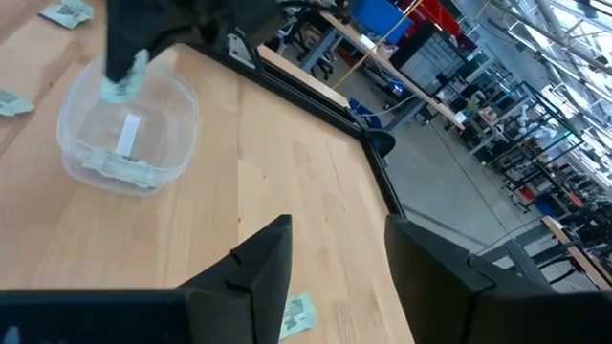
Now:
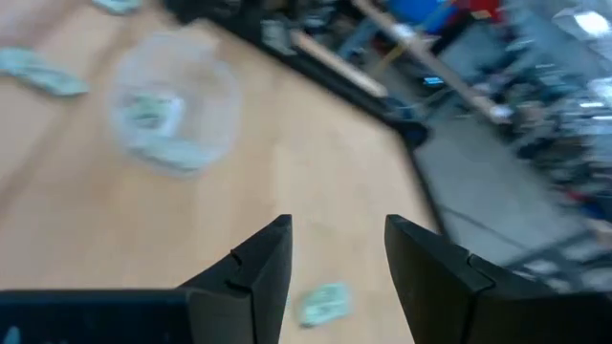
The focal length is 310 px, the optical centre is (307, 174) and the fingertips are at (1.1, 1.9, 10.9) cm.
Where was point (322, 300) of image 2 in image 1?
[289, 314]
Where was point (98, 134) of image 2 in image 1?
[48, 155]
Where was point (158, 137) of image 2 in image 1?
[114, 156]
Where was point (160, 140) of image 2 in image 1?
[116, 160]
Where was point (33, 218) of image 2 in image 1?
out of view
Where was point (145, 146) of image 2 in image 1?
[100, 166]
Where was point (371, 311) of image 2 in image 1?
[337, 322]
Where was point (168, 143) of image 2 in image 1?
[125, 163]
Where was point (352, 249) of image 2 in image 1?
[318, 259]
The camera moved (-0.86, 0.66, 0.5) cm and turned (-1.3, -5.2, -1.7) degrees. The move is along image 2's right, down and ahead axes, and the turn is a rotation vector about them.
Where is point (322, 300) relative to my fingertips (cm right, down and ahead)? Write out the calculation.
Match in image 1: (289, 314)
Lens distortion: small
Corrected for the turn = (289, 314) rotated by (1.3, 5.2, 1.7) degrees = (313, 305)
Parallax in x = 313 − 322 = -9 px, too small to triangulate
Depth by eye ≈ 28.3 cm
Right of the camera = (x − centre x) × depth ÷ focal length = (322 − 307) × 28.3 ÷ 310 = 1.4 cm
Down from the camera = (y − centre y) × depth ÷ focal length = (300 − 174) × 28.3 ÷ 310 = 11.5 cm
Offset = (right, down, depth) − fingertips = (1.4, 11.5, 28.3) − (1.1, 1.9, 10.9) = (0.3, 9.6, 17.4) cm
Between the fingers? no
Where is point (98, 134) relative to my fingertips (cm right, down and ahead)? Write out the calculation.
Match in image 1: (48, 155)
Lens distortion: small
Corrected for the turn = (48, 155) rotated by (1.3, 5.2, 1.7) degrees = (93, 143)
Parallax in y = 143 − 134 = 9 px, too small to triangulate
Depth by eye ≈ 24.7 cm
Right of the camera ≈ -16.9 cm
Down from the camera ≈ -3.2 cm
Offset = (right, down, depth) − fingertips = (-16.9, -3.2, 24.7) − (1.1, 1.9, 10.9) = (-18.0, -5.1, 13.8) cm
Between the fingers? no
